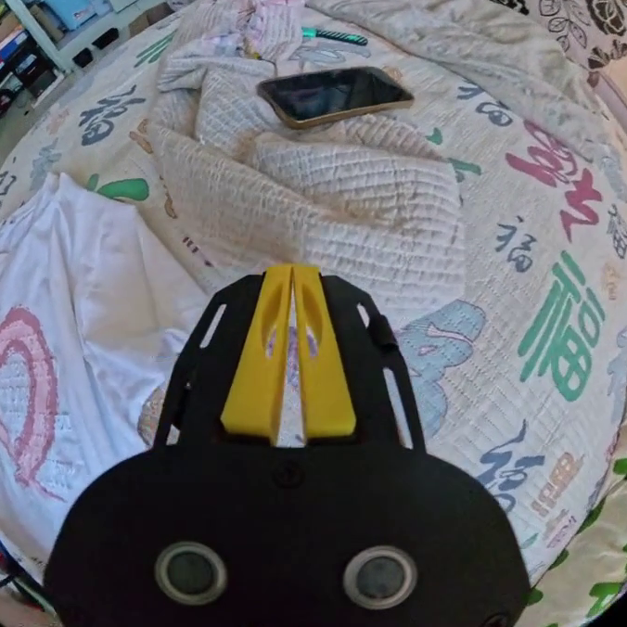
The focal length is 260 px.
Compute the depth of the spot at pixel 128,446 in camera coordinates.
A. 89.0 cm
B. 18.5 cm
C. 40.5 cm
D. 195.4 cm
-> B.
By how much does the camera's distance to the spot at pixel 481,426 exceed its distance to the spot at pixel 241,221?
A. 11.6 cm
B. 19.7 cm
C. 6.9 cm
D. 4.1 cm
-> D.
What's the distance from my viewpoint to the spot at pixel 106,109?
A. 20.0 cm
B. 10.1 cm
-> A.
Please estimate how far the spot at pixel 482,112 lies from the spot at pixel 106,109.
A. 103.2 cm
B. 49.1 cm
C. 149.5 cm
D. 71.2 cm
-> B.
Give me the depth of the spot at pixel 252,82.
A. 37.3 cm
B. 17.9 cm
-> B.
depth from camera for the spot at pixel 482,112
A. 22.1 cm
B. 5.5 cm
C. 2.7 cm
D. 11.0 cm
-> A.
What's the camera's distance to the spot at pixel 385,120?
A. 19.8 cm
B. 34.2 cm
-> A.
